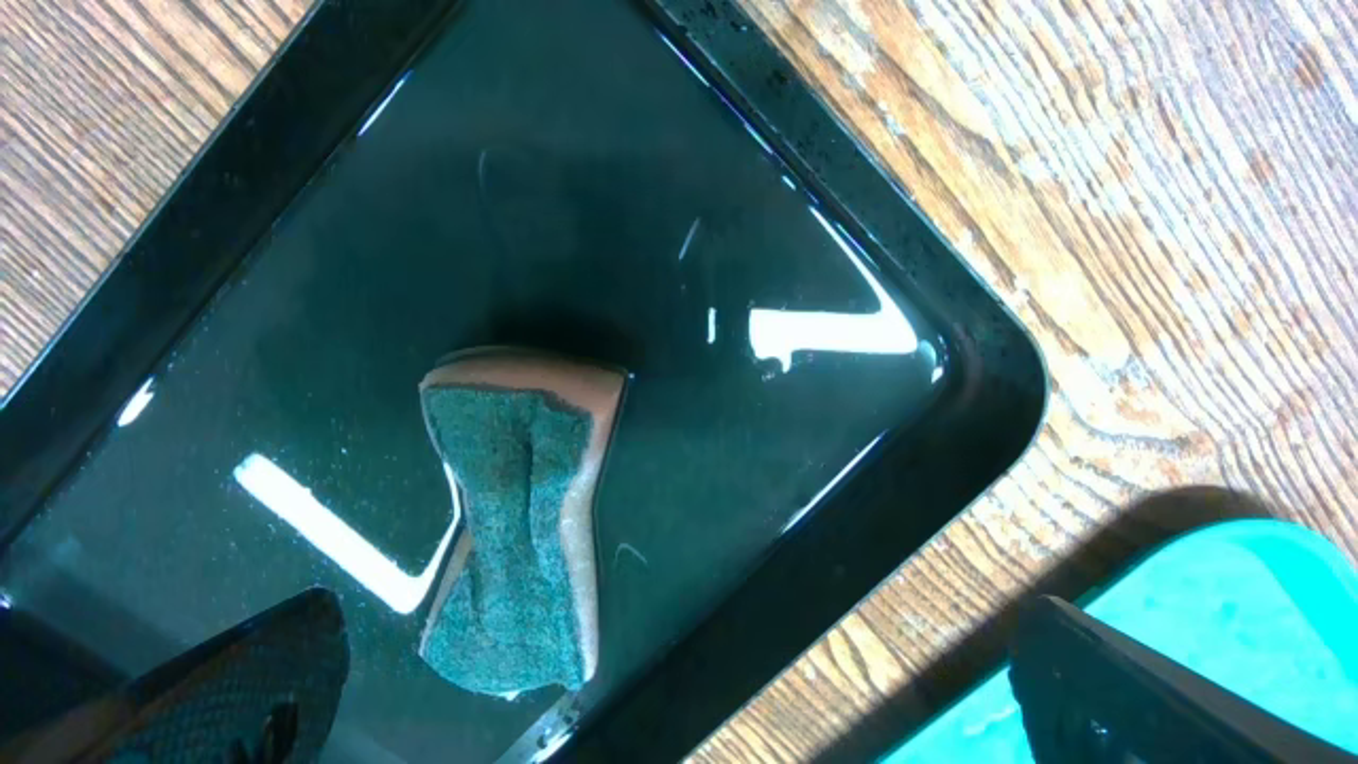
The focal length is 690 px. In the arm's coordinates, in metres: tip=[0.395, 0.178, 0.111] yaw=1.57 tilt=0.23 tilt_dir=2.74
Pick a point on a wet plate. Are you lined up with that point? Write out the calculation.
Wet plate: at (559, 177)
Spot straight below the gripper: (644, 405)
Offset right in the picture ≈ -0.022 m
Offset up in the picture ≈ 0.064 m
Picture right, in the arm's axes = (cos(yaw), sin(yaw)) = (cos(1.57), sin(1.57)) = (0.001, 1.000)
Picture up, in the arm's axes = (-sin(yaw), cos(yaw)) = (-1.000, 0.001)
Move = offset right × picture right + offset up × picture up = -0.022 × (0.001, 1.000) + 0.064 × (-1.000, 0.001) = (-0.064, -0.022) m
New position = tip + move = (0.395, 0.178) + (-0.064, -0.022) = (0.331, 0.156) m
Length of the move = √((-0.064)² + (-0.022)²) = 0.068 m
Lined up (within 0.02 m)? 0.068 ≥ 0.02, so no
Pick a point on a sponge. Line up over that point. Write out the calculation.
Sponge: at (520, 404)
Spot straight below the gripper: (644, 405)
Offset right in the picture ≈ -0.031 m
Offset up in the picture ≈ 0.009 m
Picture right, in the arm's axes = (cos(yaw), sin(yaw)) = (cos(1.57), sin(1.57)) = (0.001, 1.000)
Picture up, in the arm's axes = (-sin(yaw), cos(yaw)) = (-1.000, 0.001)
Move = offset right × picture right + offset up × picture up = -0.031 × (0.001, 1.000) + 0.009 × (-1.000, 0.001) = (-0.009, -0.031) m
New position = tip + move = (0.395, 0.178) + (-0.009, -0.031) = (0.386, 0.147) m
Length of the move = √((-0.009)² + (-0.031)²) = 0.032 m
Lined up already (within 0.02 m)? 0.032 ≥ 0.02, so no
